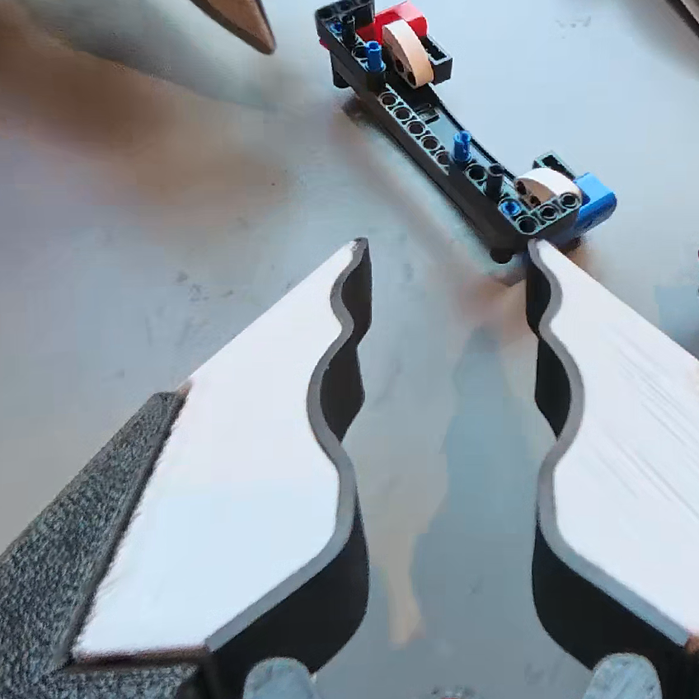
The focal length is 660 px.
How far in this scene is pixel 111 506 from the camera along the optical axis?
0.08m

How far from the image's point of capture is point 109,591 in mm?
73

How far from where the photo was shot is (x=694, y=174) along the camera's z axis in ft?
0.76

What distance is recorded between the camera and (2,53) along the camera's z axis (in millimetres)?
272

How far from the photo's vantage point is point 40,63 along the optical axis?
0.27 metres

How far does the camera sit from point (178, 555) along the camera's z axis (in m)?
0.07

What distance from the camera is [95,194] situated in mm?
235

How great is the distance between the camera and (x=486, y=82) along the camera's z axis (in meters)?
0.26
